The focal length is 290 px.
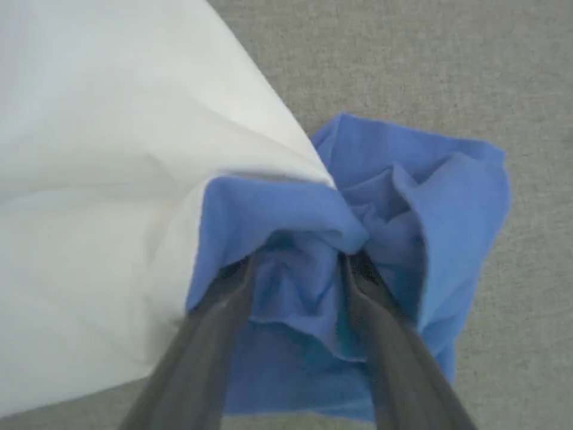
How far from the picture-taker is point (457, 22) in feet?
0.421

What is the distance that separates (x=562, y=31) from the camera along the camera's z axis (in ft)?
0.429

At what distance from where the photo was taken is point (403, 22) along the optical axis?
0.420 feet

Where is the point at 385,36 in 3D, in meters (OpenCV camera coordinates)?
(0.044, -0.078, 0.127)

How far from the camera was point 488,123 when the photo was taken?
0.128m

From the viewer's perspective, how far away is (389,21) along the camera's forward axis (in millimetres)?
128

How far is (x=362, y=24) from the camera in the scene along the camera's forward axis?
4.98 inches

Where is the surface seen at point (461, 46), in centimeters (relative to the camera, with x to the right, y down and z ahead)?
(7.8, -7.5, 12.8)

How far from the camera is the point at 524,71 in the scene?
5.07 inches

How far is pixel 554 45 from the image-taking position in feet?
0.428

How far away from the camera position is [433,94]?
12.5cm

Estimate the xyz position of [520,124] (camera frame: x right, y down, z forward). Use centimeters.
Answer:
(10.5, -4.0, 12.8)
